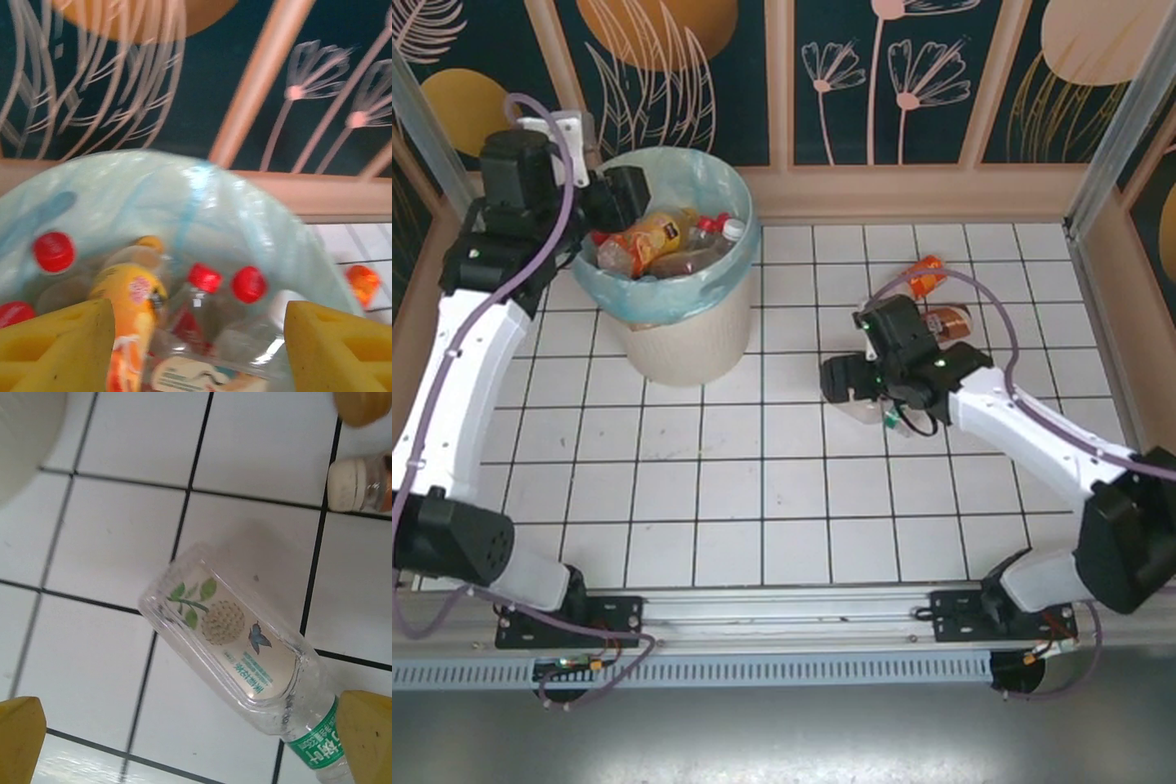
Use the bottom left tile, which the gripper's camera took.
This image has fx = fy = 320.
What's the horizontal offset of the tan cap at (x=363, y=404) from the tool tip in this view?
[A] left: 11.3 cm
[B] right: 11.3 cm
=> B
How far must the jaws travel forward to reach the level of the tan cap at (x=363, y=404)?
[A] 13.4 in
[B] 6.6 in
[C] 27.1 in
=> B
